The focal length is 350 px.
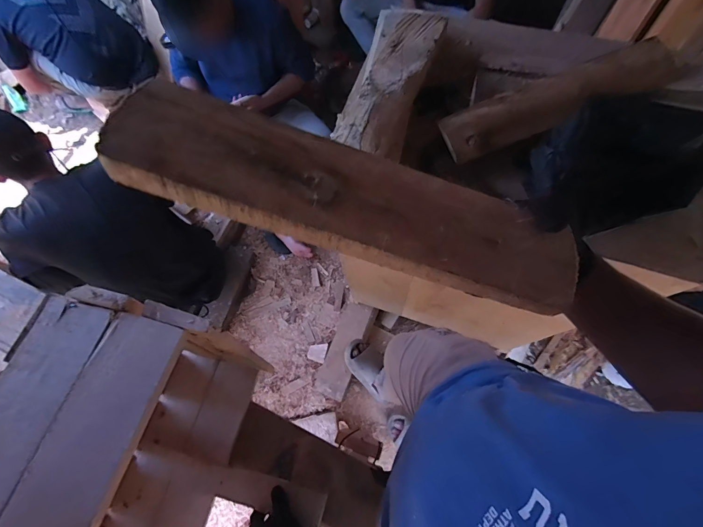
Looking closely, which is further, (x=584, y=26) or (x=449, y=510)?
(x=584, y=26)

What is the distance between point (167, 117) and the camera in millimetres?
259

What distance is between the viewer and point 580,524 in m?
0.213

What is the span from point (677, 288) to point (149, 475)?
95.1 cm

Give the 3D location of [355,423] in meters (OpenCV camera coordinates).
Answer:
(0.016, 0.605, 1.302)

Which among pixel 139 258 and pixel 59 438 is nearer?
pixel 59 438

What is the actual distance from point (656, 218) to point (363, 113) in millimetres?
457

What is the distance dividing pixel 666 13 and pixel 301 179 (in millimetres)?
1637

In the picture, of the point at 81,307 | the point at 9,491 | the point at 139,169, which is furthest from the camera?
the point at 81,307

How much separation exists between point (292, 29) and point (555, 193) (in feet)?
4.282

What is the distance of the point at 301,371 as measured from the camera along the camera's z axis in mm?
1381

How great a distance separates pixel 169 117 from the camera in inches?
10.22

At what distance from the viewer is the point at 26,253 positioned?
105.6 centimetres

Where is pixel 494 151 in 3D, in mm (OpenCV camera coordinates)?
(235, -185, 568)

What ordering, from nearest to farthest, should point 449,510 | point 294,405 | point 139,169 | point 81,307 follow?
point 139,169 → point 449,510 → point 81,307 → point 294,405

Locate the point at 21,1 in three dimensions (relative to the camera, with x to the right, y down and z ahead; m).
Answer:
(-1.284, -1.020, 1.349)

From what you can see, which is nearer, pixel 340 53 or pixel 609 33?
pixel 609 33

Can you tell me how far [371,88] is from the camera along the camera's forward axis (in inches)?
22.59

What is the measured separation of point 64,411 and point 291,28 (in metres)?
1.442

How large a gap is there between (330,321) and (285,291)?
9.77 inches

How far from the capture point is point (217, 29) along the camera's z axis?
1.263m

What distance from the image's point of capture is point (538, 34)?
72.2cm

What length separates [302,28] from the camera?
1.930m
